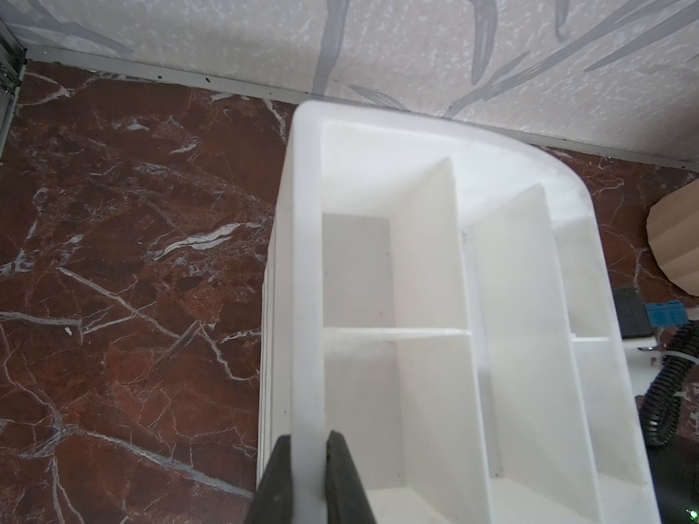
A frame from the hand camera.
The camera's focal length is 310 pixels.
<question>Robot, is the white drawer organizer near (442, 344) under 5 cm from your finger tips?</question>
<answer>Nope</answer>
